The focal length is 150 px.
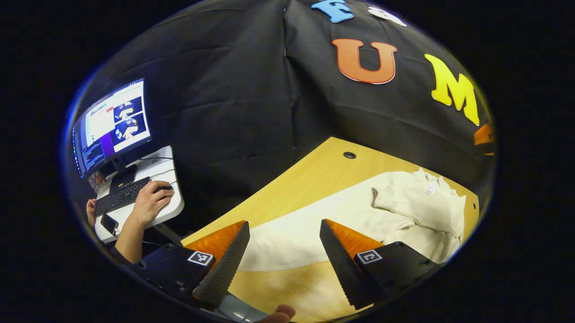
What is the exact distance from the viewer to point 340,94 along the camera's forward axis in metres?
0.546

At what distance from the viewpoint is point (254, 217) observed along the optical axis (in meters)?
0.281

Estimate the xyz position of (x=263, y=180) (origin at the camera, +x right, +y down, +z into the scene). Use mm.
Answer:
(-154, 106, 910)

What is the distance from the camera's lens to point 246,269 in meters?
0.180

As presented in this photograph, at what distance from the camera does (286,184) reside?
1.230 ft

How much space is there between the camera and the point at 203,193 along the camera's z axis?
2.675 feet

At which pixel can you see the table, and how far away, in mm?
(314, 170), 430 mm

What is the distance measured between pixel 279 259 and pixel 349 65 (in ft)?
2.557

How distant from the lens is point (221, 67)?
0.478 meters

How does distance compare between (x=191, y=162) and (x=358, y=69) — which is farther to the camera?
(x=191, y=162)

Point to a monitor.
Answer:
(112, 123)

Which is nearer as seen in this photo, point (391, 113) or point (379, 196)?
point (379, 196)

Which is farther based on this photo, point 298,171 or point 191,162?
point 191,162

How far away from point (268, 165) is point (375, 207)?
0.674 m

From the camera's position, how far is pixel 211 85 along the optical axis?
1.705ft

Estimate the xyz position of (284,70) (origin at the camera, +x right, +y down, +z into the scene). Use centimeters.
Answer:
(-1.4, -54.7, 57.5)

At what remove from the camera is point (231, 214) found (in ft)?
0.938

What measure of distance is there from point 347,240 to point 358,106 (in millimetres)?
623

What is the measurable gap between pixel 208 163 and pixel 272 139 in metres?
0.399
